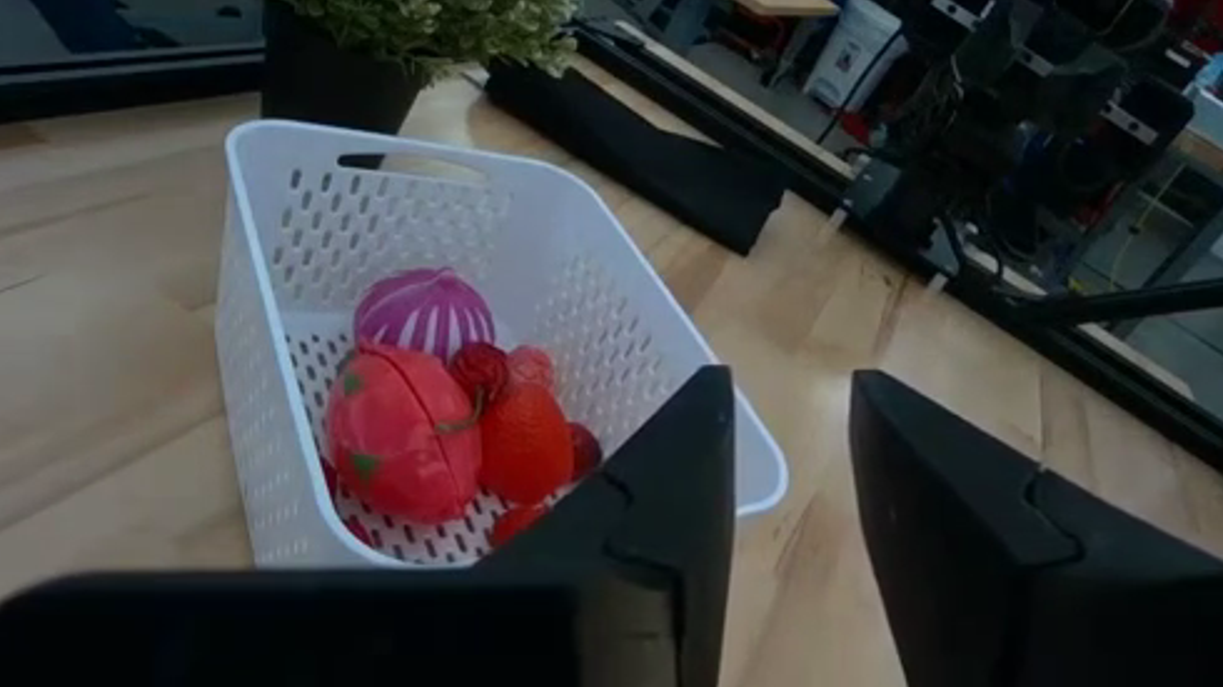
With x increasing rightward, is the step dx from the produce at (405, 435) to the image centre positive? Yes.
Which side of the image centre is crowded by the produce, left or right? Left.
